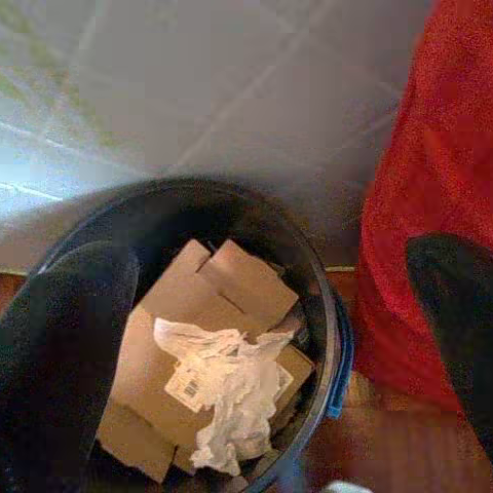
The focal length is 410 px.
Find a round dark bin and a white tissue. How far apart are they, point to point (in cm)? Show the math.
Round dark bin: pixel (154, 218), depth ≈ 45.6 cm
White tissue: pixel (238, 374), depth ≈ 45.0 cm
Offset in the image plane ≈ 19.4 cm
Depth offset = 45.6 − 45.0 = 0.6 cm
Distance = √(offset in the image plane² + depth offset²) = √(19.4² + 0.6²) = 19.4 cm
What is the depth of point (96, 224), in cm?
42.2
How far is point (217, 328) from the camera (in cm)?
48.6
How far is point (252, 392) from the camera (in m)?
0.431
